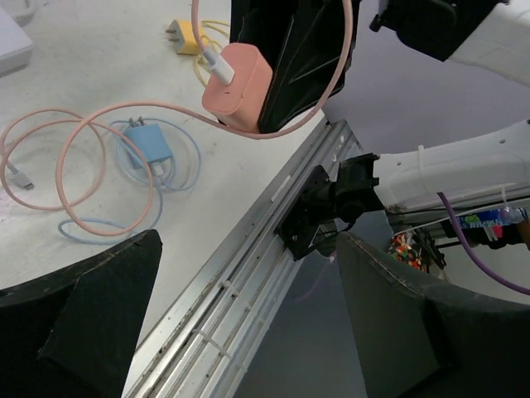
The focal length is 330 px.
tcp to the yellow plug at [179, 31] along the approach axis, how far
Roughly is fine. 39 centimetres
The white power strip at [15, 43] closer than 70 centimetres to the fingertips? yes
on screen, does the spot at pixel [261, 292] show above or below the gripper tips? below
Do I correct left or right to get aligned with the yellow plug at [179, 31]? left
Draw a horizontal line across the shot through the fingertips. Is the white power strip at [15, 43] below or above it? above
